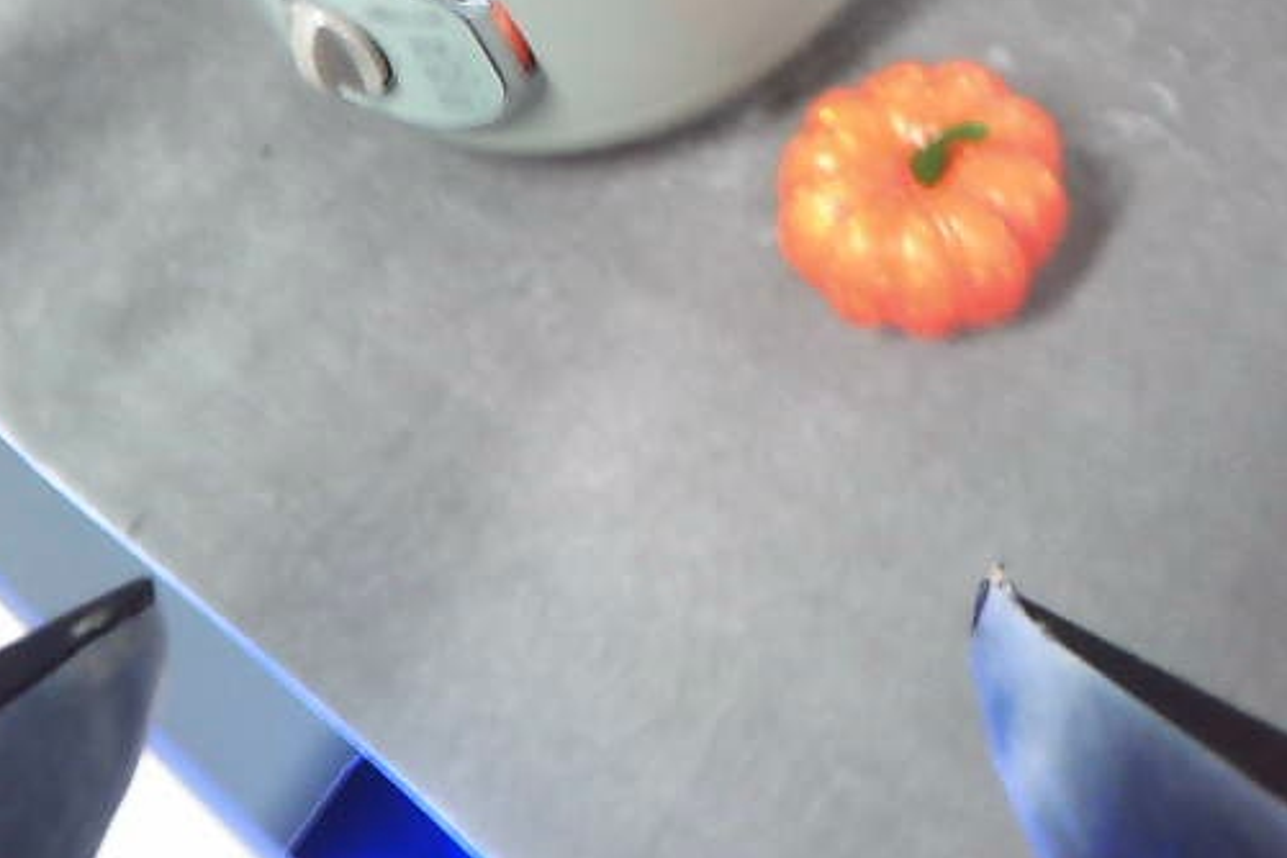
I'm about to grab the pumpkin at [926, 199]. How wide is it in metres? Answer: Around 0.080 metres across.
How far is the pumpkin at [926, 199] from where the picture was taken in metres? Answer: It's roughly 0.328 metres from the lens.
